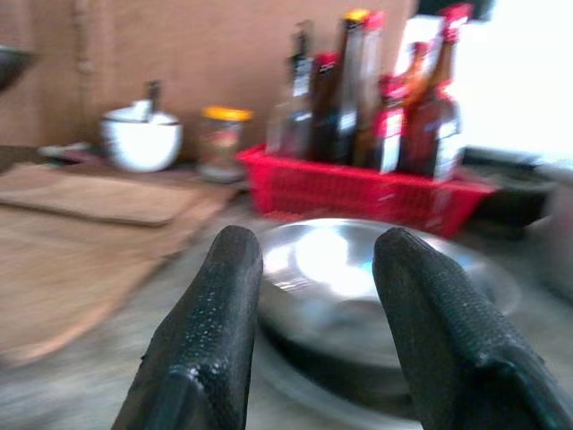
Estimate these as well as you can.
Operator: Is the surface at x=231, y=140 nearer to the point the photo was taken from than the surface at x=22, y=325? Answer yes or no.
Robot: no
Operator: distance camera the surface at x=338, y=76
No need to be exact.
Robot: 18 inches
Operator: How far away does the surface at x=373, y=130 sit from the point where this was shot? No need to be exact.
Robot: 18 inches
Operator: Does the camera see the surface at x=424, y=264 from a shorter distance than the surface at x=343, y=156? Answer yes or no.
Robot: yes
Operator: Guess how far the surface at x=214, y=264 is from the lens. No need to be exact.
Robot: 3 inches
